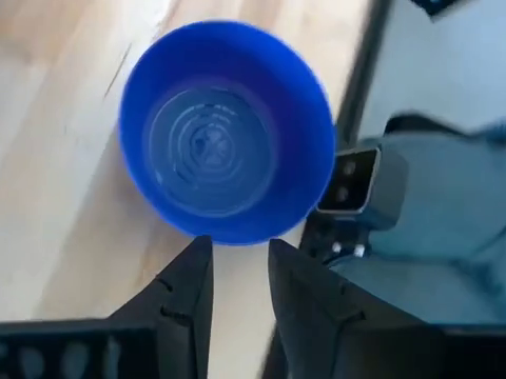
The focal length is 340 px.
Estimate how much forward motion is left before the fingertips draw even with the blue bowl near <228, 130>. Around 0.125 m to go.
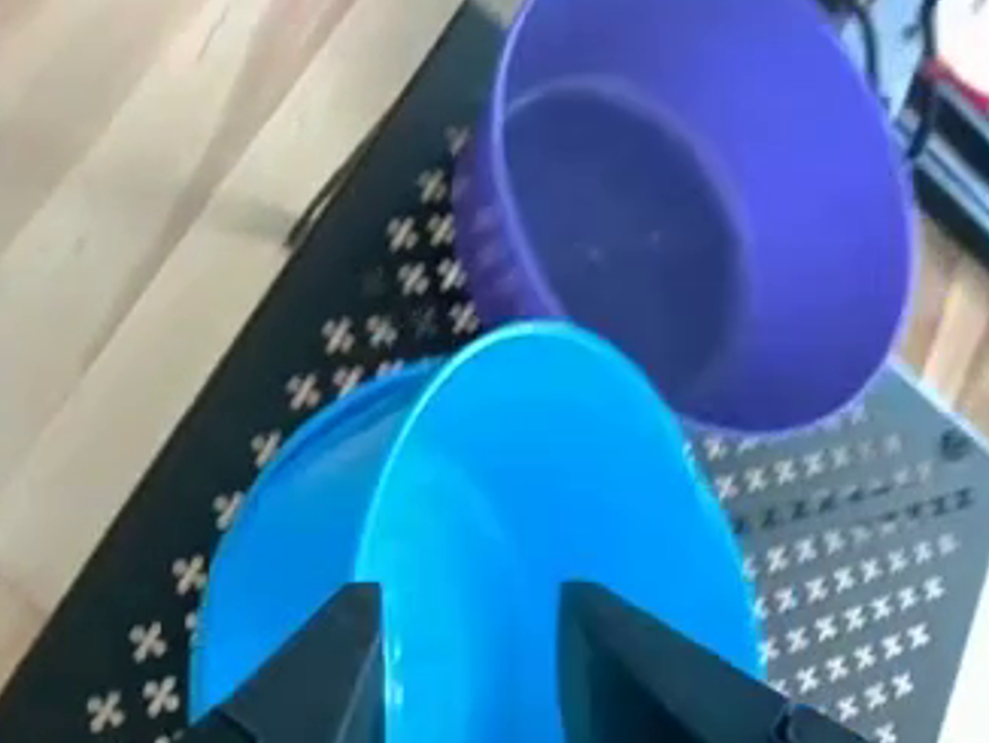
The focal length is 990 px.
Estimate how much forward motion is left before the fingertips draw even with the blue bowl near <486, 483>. Around 0.090 m to go.
